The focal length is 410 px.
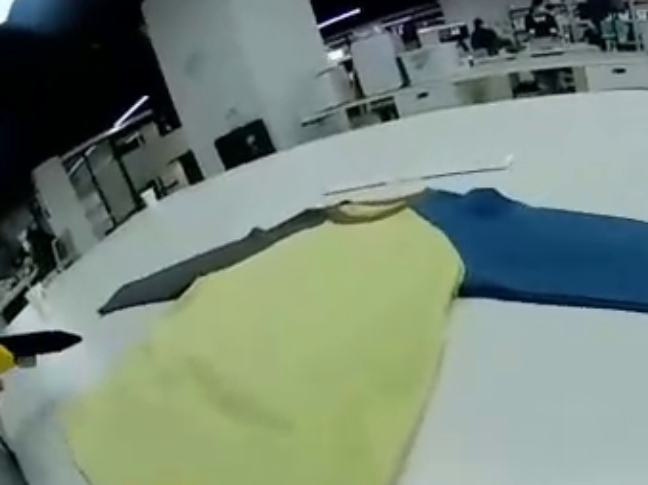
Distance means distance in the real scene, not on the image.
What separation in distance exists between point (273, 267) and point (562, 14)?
599.9 centimetres

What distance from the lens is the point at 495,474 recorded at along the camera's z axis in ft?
0.44

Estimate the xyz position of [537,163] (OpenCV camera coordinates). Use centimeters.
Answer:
(25.5, -10.6, 44.2)

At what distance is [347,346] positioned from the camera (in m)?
0.25

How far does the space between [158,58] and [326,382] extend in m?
3.66

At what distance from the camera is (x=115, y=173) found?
17.825 feet

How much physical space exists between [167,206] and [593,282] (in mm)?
1448

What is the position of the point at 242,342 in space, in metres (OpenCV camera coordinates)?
(-0.067, 0.077, 0.313)

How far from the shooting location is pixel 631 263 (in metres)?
0.21

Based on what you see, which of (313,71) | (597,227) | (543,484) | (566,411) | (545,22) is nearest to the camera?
(543,484)

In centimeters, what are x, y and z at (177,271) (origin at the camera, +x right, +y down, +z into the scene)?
(-22.8, 3.6, 59.7)

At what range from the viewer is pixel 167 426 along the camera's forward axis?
256 millimetres

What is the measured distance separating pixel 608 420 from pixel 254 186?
91.7 cm

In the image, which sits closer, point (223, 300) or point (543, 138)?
point (223, 300)

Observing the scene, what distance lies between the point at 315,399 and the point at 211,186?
1.20 m

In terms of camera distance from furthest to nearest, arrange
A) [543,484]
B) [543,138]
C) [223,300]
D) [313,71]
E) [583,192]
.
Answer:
[313,71]
[543,138]
[223,300]
[583,192]
[543,484]

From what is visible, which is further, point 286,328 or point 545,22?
point 545,22

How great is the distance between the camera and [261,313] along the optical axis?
344 mm

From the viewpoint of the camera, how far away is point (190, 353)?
0.33m

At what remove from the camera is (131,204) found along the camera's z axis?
17.888 feet

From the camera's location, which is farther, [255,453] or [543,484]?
[255,453]

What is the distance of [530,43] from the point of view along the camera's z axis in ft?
14.54

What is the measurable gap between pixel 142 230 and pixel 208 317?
3.044 ft
